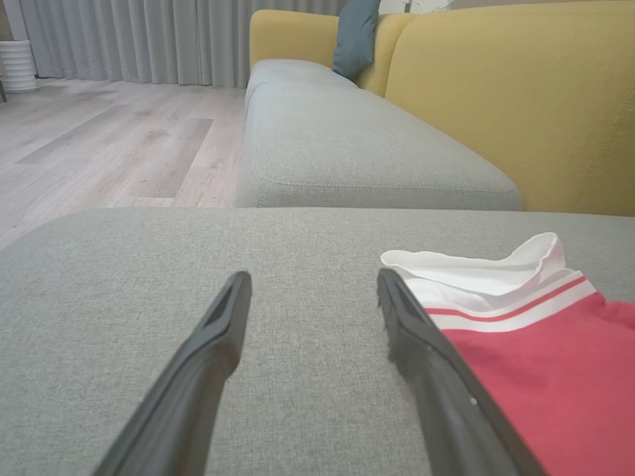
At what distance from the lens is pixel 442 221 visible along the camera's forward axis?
0.394 meters

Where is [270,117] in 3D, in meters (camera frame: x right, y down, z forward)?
(-0.126, -0.322, 0.872)

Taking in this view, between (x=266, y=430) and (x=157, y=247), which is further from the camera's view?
(x=157, y=247)

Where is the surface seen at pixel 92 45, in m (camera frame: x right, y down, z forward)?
(-2.143, -1.835, 3.020)

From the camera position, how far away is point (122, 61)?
312.8 centimetres

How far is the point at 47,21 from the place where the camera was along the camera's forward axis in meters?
2.862

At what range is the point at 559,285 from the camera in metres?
0.228

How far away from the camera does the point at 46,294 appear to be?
23.9 cm

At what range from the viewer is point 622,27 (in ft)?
1.745

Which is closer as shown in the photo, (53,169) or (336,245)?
(336,245)

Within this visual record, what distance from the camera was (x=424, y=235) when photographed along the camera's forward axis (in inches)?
13.94

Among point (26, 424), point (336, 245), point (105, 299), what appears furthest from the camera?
point (336, 245)

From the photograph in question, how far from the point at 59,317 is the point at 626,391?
0.361m

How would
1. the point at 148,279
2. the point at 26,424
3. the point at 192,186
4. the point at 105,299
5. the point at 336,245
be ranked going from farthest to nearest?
the point at 192,186 > the point at 336,245 > the point at 148,279 > the point at 105,299 > the point at 26,424

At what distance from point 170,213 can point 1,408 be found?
0.245 metres

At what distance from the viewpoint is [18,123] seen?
1791 mm

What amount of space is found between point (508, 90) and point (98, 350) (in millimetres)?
911

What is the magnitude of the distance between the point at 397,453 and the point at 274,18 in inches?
114.83

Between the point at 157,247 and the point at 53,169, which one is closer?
the point at 157,247

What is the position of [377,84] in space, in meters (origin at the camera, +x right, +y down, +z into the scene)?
(0.293, -0.752, 1.608)

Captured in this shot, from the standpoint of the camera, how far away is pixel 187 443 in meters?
0.056

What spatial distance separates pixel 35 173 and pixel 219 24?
2.611m

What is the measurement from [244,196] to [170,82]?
11.066ft
